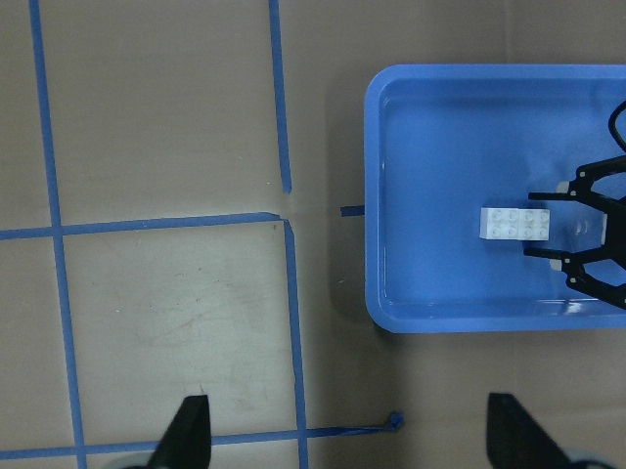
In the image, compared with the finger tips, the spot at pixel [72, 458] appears lower.
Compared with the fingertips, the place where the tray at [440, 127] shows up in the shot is higher.
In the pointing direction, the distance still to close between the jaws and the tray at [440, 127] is 0.330 metres.
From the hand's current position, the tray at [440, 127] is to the right.
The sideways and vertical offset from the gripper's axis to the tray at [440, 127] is 0.118 metres right and 0.138 metres up.
